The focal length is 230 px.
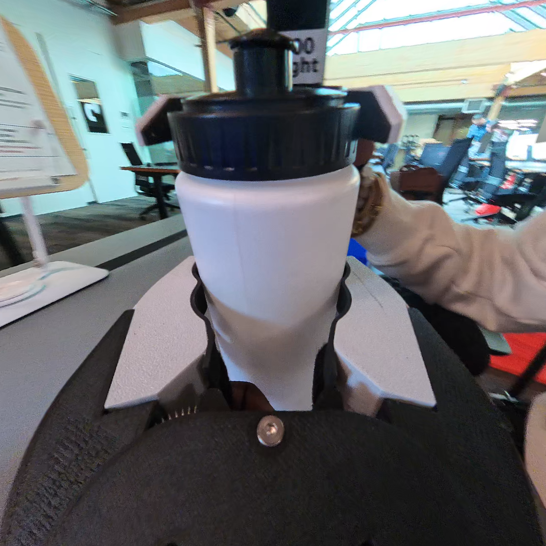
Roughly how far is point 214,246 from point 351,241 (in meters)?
0.327

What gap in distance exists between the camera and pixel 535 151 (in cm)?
385.6

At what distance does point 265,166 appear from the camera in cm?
6.5

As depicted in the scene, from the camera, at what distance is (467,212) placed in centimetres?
358.8

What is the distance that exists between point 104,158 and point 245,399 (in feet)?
18.865

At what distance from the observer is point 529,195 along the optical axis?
2548 mm

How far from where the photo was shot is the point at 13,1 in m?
2.996

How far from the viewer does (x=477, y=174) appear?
352.8cm

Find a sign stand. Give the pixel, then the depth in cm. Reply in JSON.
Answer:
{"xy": [32, 118], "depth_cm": 33.8}

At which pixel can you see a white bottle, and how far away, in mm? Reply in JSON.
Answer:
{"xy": [266, 236], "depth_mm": 74}

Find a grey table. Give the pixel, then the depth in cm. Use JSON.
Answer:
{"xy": [59, 339], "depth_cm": 27.3}

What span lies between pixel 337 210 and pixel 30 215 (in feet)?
1.653

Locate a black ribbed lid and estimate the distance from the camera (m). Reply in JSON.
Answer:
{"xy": [263, 142], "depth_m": 0.062}

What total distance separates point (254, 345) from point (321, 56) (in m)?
0.205

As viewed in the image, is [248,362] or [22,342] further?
[22,342]

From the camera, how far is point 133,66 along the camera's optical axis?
4454 mm

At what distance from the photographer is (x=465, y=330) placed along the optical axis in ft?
0.856

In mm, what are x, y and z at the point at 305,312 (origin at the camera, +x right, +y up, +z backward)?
(13, -16, -95)

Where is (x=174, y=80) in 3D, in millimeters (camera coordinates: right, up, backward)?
(-2083, 4091, -4858)

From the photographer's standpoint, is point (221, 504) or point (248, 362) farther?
point (248, 362)

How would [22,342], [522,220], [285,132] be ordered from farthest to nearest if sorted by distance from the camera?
[522,220] → [22,342] → [285,132]
